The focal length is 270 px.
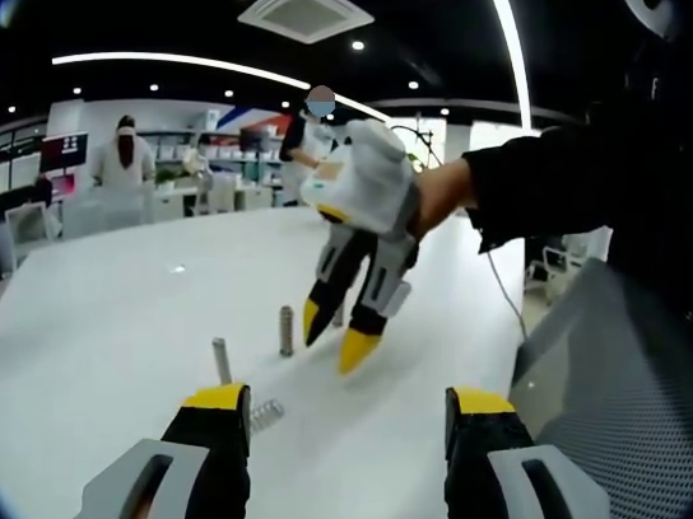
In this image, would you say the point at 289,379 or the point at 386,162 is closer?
the point at 386,162

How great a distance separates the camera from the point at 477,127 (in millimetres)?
3997

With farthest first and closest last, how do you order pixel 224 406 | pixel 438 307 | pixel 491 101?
pixel 491 101
pixel 438 307
pixel 224 406

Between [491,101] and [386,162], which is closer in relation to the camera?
[386,162]

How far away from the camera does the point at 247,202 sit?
3258mm

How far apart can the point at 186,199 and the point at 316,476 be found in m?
3.174

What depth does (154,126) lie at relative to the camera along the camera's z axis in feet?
10.908

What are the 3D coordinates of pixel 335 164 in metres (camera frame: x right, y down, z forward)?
(-0.008, -0.068, 0.186)

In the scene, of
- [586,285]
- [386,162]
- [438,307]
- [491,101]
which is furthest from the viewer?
[491,101]

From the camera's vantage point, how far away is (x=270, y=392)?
0.730 feet

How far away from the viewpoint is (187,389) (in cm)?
20.2

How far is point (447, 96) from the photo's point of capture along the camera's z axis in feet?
12.336

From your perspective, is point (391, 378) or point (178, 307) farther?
point (178, 307)

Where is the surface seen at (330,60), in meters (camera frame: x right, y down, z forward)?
(-0.261, -2.978, 3.236)

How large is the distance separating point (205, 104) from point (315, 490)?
5318 millimetres

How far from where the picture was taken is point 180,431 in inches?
2.43

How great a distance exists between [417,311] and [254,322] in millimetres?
244

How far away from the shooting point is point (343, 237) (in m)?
0.249

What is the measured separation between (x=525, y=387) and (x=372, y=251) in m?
0.234

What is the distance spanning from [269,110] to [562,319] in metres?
5.403

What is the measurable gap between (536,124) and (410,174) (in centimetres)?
479.7

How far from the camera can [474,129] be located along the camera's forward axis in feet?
13.216

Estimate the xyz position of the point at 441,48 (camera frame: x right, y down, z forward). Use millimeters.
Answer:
(1166, -2668, 2480)
